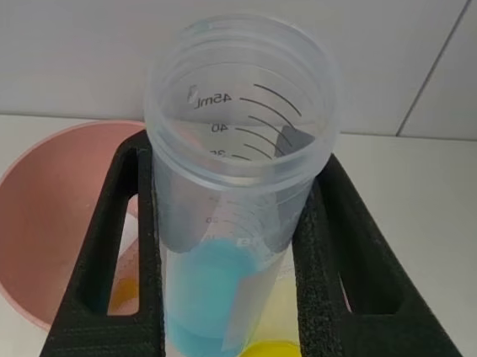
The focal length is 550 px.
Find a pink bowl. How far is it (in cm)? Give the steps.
Pixel: (43, 200)
Edges: (4, 296), (85, 124)
Size in pixels = sqrt((85 - 4)**2 + (296 - 124)**2) = 190 px
True size ~ 12.2 cm
Depth = focal length * true size / size in pixels = 550 * 12.2 / 190 = 35.3 cm
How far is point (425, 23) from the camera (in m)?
0.368
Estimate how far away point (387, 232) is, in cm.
41.4
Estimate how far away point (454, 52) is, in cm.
38.7
